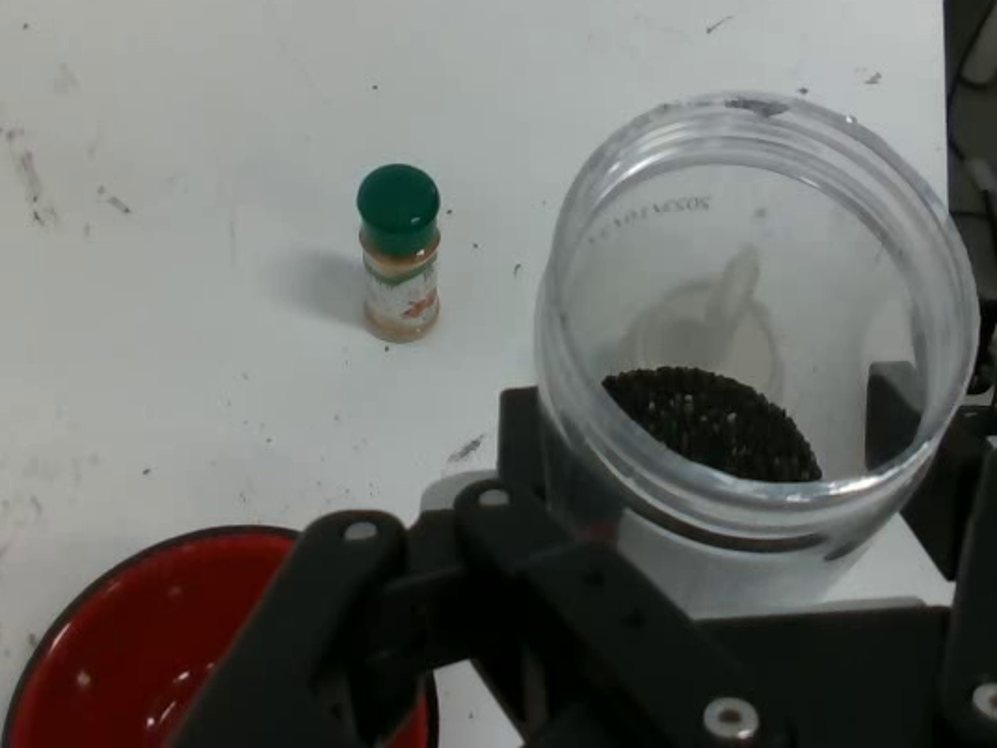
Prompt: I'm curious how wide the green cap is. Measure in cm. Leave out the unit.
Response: 3.3

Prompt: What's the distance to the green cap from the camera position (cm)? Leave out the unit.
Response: 49.2

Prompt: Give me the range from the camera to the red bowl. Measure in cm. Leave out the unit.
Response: 44.0

